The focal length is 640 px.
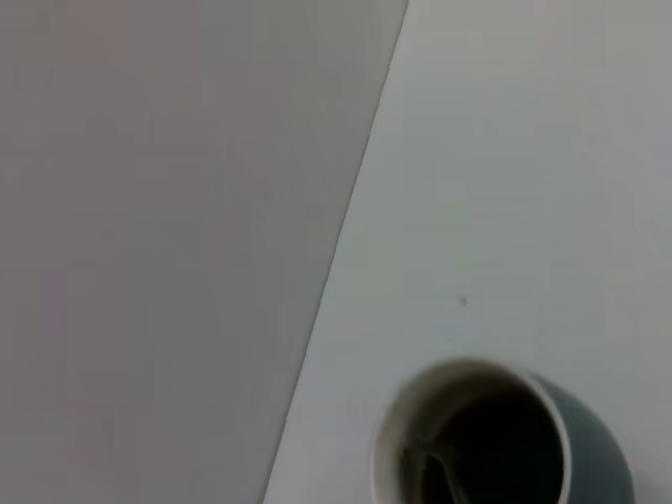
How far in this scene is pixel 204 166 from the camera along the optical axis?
0.35m

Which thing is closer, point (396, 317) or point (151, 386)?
point (151, 386)

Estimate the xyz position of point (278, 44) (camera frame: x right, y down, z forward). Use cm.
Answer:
(-3.1, -13.1, 40.0)

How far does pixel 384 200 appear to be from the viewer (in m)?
0.44

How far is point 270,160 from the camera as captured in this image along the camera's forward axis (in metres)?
0.40

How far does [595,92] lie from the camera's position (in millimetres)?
378

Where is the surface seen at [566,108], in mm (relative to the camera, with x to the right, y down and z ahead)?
(142, -87, 385)

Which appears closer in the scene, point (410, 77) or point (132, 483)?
point (132, 483)

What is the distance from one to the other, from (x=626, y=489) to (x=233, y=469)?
21.2 cm

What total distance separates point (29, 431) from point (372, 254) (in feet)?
0.75

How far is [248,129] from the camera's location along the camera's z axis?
38.1 centimetres

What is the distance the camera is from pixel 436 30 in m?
0.48

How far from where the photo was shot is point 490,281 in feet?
1.20

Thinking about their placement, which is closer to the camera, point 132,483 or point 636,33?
point 132,483

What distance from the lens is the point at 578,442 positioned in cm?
22.9

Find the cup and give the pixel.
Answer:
(593, 446)

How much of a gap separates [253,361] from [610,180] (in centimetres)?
22.8

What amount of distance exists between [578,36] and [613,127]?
0.252 feet
